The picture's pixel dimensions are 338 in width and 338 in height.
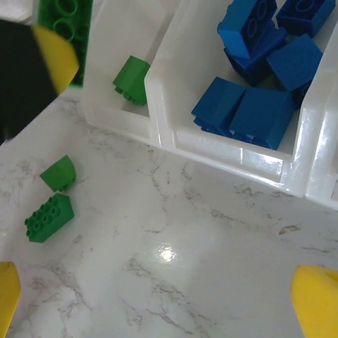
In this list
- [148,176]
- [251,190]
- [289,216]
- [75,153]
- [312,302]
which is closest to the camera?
[312,302]

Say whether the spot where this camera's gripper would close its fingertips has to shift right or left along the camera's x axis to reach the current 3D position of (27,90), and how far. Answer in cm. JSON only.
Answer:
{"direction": "left", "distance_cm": 6.4}

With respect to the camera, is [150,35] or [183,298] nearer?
[183,298]

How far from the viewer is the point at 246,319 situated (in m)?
0.205

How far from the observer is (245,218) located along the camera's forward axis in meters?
0.228

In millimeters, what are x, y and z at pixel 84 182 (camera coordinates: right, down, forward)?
(-105, 17, 339)

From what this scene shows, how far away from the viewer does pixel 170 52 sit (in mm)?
215

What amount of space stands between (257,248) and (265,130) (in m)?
0.090

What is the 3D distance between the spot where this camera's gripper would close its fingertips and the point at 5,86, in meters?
0.107

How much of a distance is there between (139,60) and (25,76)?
0.193 meters

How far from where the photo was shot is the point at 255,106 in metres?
0.215

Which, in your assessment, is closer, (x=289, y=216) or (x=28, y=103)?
(x=28, y=103)

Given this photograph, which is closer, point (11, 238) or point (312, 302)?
point (312, 302)

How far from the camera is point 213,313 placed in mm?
218

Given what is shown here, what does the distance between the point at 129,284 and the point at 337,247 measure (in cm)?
17.7

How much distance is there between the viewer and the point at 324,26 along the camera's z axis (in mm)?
239

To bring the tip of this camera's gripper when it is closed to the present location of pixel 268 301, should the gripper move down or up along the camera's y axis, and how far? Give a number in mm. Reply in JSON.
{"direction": "down", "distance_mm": 59}

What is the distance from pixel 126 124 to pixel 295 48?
0.518 feet

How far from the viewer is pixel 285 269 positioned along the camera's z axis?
20.3 centimetres

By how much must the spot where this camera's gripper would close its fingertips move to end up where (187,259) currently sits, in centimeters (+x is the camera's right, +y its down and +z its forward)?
(2.1, 4.2, 14.9)

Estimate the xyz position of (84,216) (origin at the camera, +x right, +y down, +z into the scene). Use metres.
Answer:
(-0.100, 0.056, 0.321)

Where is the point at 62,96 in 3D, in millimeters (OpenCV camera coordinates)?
(-165, -113, 423)

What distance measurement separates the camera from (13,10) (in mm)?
582

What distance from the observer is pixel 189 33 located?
0.216 metres

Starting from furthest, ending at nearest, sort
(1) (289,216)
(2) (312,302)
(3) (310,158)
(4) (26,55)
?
(1) (289,216), (3) (310,158), (4) (26,55), (2) (312,302)

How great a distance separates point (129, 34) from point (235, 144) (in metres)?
0.204

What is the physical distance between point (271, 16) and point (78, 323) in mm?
337
